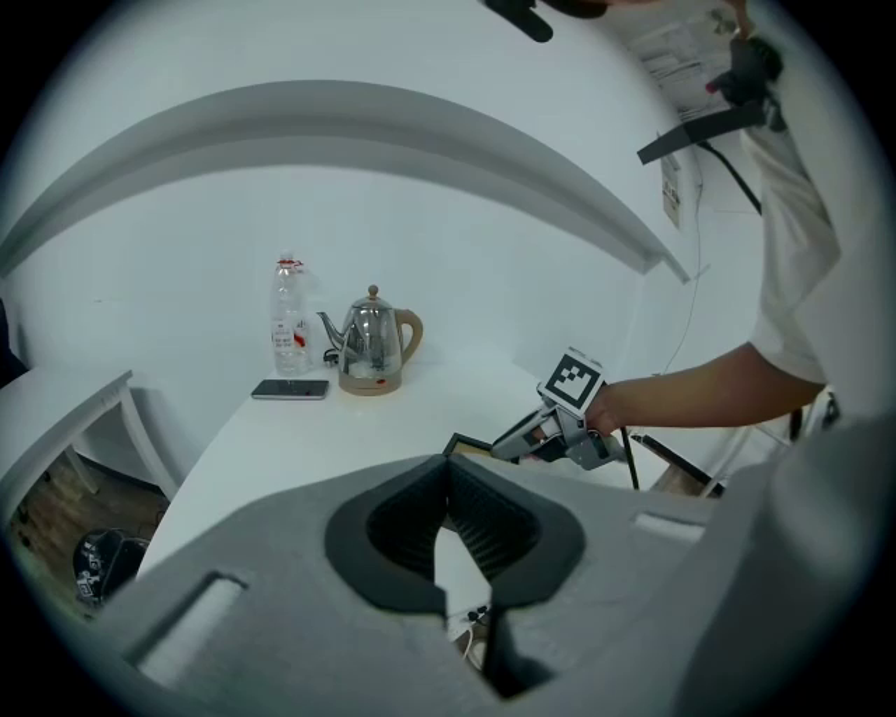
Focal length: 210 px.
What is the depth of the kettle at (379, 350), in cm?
48.5
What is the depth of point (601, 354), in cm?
102.5
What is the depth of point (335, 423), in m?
0.354
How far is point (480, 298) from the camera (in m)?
0.686
